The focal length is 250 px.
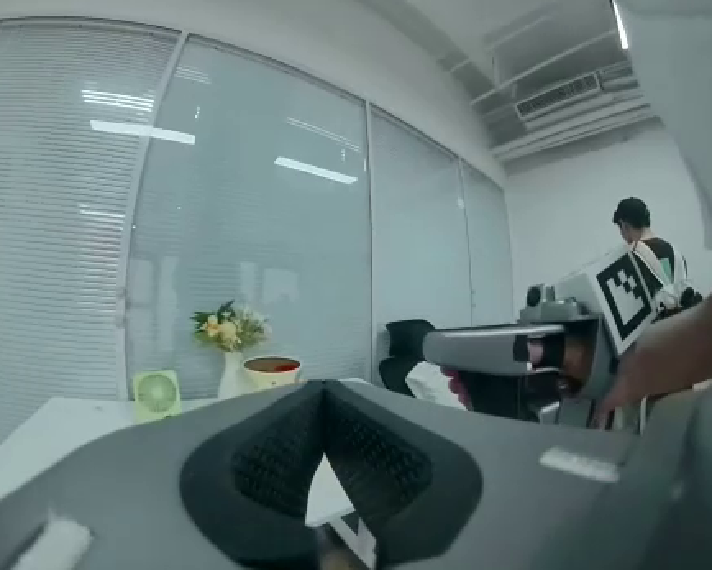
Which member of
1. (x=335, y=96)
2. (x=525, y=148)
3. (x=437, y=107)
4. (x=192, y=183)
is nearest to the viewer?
(x=192, y=183)

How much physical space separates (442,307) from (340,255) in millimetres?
844

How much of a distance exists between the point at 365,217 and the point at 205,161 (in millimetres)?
778

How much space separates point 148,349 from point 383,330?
102.7 centimetres

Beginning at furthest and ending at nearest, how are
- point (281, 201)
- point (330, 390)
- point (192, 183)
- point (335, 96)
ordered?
point (335, 96) → point (281, 201) → point (192, 183) → point (330, 390)

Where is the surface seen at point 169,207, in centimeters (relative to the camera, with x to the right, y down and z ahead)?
(-64.5, -26.1, 69.3)

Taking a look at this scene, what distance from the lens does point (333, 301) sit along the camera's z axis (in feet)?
3.625

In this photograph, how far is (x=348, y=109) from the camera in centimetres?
119.3

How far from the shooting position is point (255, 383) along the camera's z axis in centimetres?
60.3

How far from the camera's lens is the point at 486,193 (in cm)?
220.0

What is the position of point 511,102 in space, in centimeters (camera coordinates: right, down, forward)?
(184.2, -201.2, 220.1)

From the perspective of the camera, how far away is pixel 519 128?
93.23 inches

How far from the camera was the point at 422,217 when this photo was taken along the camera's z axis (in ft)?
4.993

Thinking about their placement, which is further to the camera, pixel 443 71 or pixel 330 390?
pixel 443 71

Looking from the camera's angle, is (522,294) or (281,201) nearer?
(281,201)

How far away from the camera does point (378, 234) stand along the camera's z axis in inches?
50.12

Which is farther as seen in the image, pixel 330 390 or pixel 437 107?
pixel 437 107

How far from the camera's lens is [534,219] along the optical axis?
2.383 metres

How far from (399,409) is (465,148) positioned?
97.80 inches

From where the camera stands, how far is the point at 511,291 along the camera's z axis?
8.035 ft

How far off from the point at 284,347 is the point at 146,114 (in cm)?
107.3

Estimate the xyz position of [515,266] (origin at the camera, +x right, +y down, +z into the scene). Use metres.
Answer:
(1.742, -0.167, 2.500)

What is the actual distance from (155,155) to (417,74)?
6.797 feet
